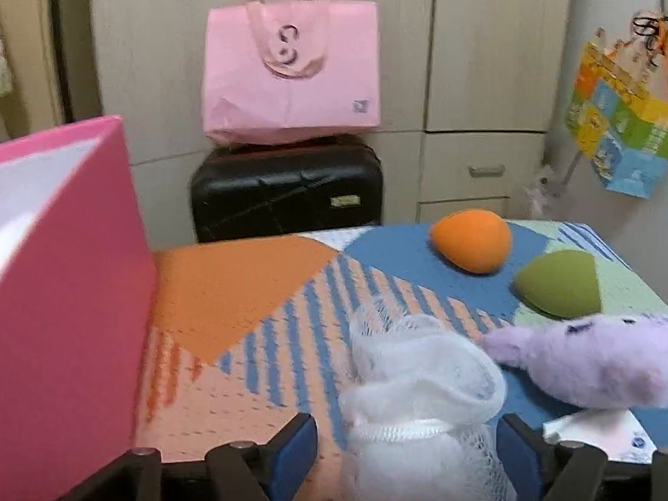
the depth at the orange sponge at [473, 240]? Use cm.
27 cm
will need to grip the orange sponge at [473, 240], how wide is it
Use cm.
5 cm
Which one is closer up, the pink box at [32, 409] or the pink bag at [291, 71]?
the pink box
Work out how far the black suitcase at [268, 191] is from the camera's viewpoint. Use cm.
72 cm
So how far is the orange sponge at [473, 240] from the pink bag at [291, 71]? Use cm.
62 cm
